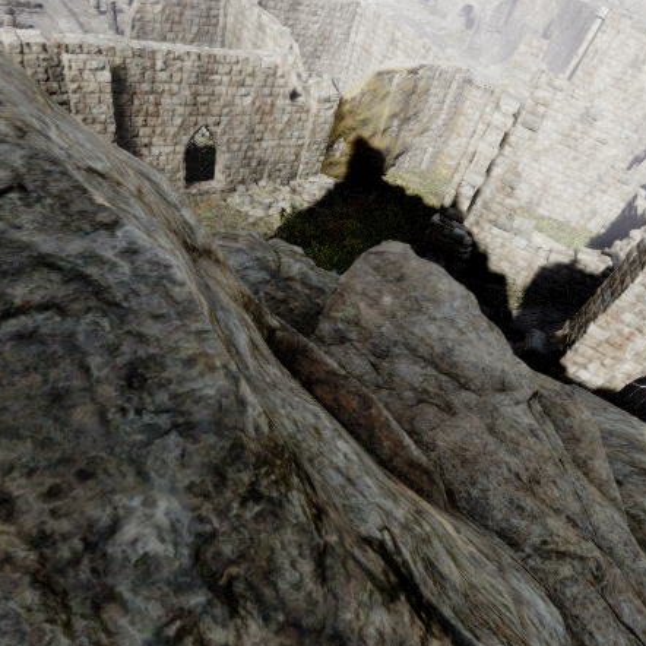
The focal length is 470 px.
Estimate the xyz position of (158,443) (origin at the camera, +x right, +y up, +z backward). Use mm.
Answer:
(-420, -314, -1257)

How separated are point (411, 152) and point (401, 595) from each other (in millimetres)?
29863

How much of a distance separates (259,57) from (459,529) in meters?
20.7

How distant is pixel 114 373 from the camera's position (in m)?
1.33

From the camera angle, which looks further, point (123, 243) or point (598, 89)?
point (598, 89)

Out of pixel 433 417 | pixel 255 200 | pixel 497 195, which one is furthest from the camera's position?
pixel 255 200

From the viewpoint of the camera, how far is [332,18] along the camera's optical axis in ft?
99.5

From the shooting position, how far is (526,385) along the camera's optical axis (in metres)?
4.48

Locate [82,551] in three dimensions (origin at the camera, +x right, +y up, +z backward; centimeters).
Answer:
(-52, -50, -107)

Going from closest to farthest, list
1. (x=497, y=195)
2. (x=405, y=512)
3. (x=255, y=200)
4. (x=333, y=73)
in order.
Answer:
(x=405, y=512)
(x=497, y=195)
(x=255, y=200)
(x=333, y=73)

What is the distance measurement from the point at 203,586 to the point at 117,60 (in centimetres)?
1946

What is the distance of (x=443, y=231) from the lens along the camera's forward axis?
1647cm

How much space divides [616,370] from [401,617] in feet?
40.5

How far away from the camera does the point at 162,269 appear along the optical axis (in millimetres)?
1549

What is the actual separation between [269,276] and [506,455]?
14.7 ft

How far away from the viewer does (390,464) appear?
3027 mm

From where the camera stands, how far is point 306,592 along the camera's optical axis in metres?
1.24

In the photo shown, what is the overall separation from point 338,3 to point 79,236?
3469cm

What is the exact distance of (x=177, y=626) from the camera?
1047 millimetres

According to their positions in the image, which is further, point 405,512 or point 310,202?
point 310,202

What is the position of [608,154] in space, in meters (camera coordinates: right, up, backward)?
(16.26, 9.57, -25.21)

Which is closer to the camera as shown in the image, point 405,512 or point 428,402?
point 405,512

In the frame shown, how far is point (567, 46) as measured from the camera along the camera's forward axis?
55.8 metres
